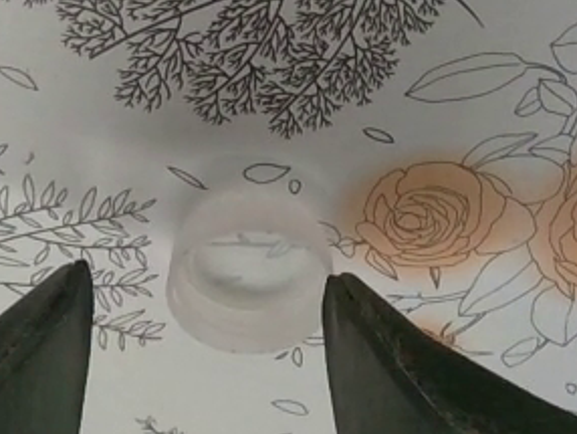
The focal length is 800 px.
[request] Which one is deeper in the image, the point at column 204, row 75 or the point at column 37, row 247?
[reply] The point at column 37, row 247.
[request] Looking at this photo, what's the depth of the point at column 446, row 140?
[reply] 5.9in.
[request] Camera distance of the point at column 404, row 267?
[reply] 6.6in.
